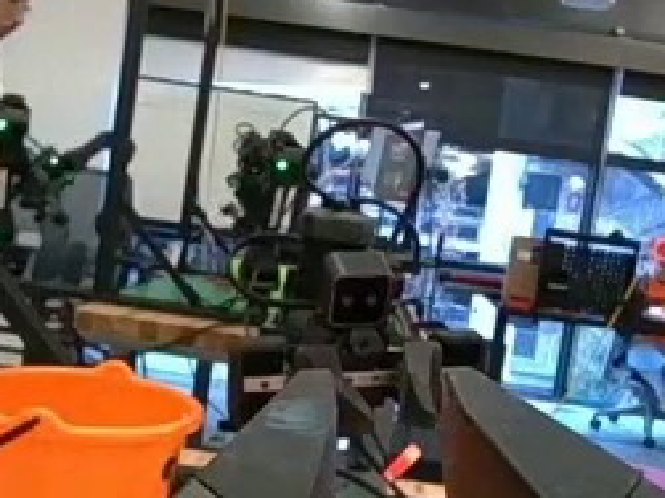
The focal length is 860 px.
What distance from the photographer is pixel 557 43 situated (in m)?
4.59

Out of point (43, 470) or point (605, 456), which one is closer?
point (605, 456)

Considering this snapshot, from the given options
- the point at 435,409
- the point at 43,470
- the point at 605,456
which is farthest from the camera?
the point at 435,409

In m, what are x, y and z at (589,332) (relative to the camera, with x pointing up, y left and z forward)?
(-0.475, -1.456, 4.890)

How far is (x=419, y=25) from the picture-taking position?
15.062 ft

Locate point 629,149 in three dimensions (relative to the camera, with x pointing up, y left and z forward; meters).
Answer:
(0.534, -1.601, 4.679)

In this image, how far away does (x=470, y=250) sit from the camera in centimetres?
470.3

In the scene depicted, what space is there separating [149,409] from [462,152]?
13.714 feet

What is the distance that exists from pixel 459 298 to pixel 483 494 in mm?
4628

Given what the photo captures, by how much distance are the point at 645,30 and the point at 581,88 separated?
43.9 cm

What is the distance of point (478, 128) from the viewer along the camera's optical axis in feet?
15.33

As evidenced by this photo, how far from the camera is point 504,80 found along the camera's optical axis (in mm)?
4657

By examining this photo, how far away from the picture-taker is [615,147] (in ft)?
15.36

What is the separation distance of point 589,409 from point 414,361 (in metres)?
4.65

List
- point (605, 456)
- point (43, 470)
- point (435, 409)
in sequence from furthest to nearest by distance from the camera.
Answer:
1. point (435, 409)
2. point (43, 470)
3. point (605, 456)

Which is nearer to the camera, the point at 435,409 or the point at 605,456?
the point at 605,456

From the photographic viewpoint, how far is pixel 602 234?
15.444 feet

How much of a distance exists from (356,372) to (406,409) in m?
0.04

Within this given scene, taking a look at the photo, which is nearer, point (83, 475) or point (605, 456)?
point (605, 456)

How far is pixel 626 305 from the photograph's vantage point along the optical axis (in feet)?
14.59

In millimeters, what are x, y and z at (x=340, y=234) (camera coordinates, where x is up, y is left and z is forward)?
(11, -6, 663)

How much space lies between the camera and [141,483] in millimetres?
542

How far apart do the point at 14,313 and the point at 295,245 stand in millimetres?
256
